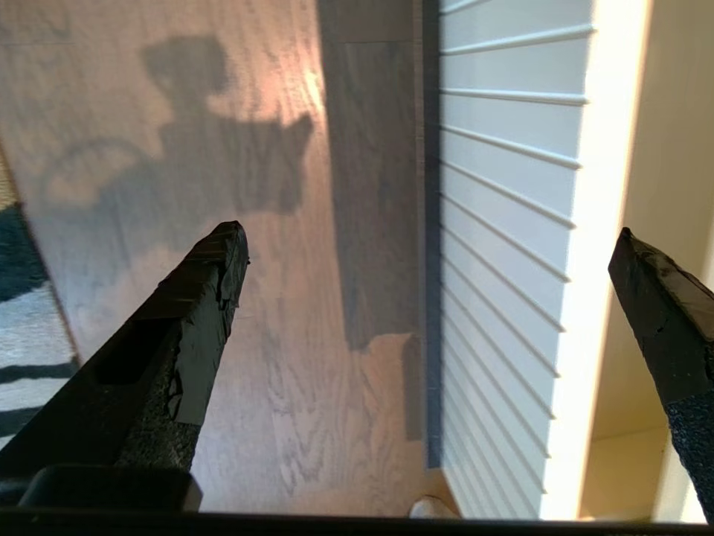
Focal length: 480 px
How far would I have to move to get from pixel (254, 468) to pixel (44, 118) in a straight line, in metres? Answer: 0.509 m
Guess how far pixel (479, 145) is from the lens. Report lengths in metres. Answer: 0.242 m
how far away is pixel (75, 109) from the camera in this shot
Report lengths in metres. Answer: 0.506 m
